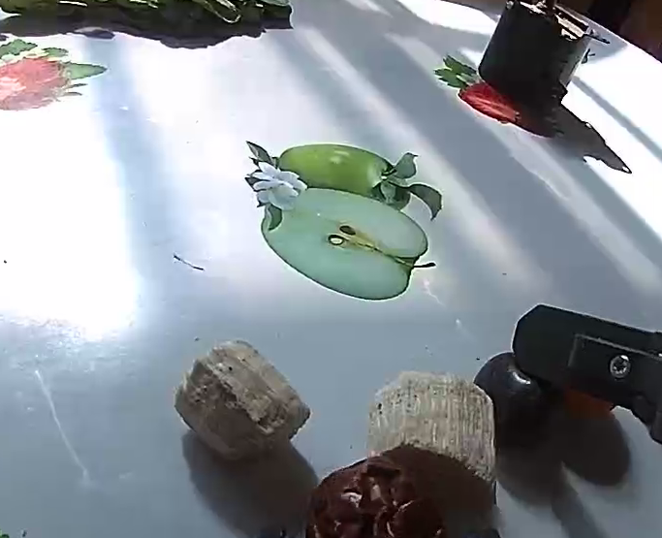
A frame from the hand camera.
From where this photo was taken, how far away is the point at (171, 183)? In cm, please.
roughly 20.4cm

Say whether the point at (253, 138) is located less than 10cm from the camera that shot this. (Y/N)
N

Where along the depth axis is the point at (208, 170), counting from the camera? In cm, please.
roughly 21.4cm

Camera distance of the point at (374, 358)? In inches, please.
roughly 6.5in

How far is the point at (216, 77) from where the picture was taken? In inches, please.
roughly 10.7in

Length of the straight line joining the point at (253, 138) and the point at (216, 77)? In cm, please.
roughly 5.8cm

